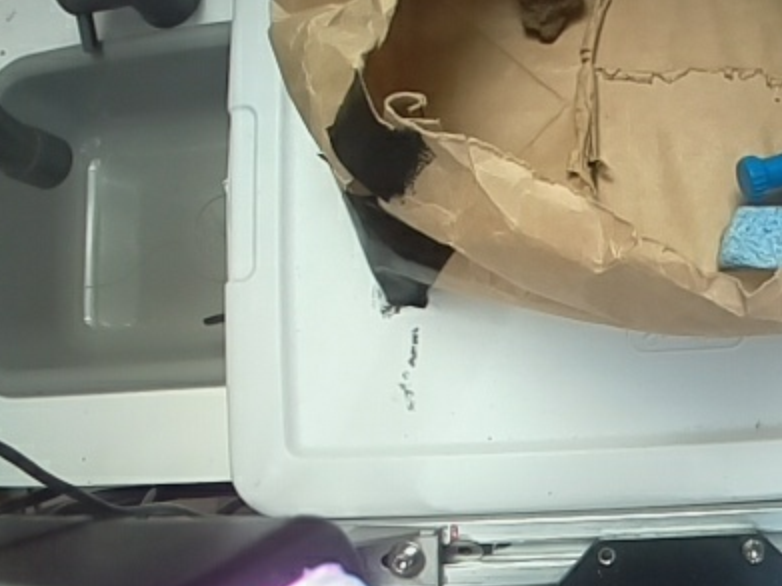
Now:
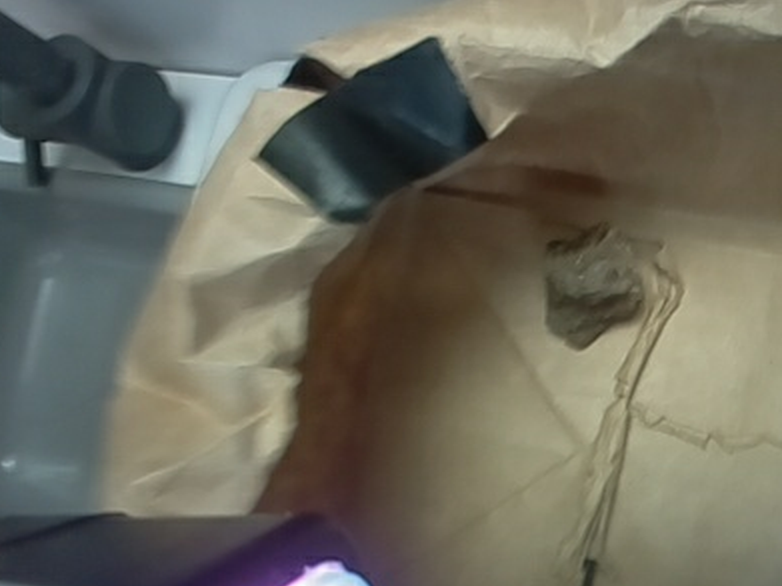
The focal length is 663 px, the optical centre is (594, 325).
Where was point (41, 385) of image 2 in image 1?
[104, 252]
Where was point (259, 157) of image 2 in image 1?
out of view
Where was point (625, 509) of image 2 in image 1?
[606, 133]
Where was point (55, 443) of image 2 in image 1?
[128, 294]
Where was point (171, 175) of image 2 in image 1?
[204, 19]
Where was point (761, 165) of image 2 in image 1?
out of view
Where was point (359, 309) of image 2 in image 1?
[384, 53]
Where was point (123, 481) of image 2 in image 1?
[307, 21]
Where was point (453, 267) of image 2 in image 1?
[446, 10]
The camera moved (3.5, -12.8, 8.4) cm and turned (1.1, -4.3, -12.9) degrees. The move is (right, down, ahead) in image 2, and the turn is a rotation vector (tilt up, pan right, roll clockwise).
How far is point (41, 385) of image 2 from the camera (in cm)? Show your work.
Same point in image 1: (104, 252)
Lens distortion: too large to triangulate
Depth ≈ 31.8 cm
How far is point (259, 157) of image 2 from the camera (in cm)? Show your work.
Same point in image 1: out of view, so can't triangulate
Depth ≈ 11.4 cm
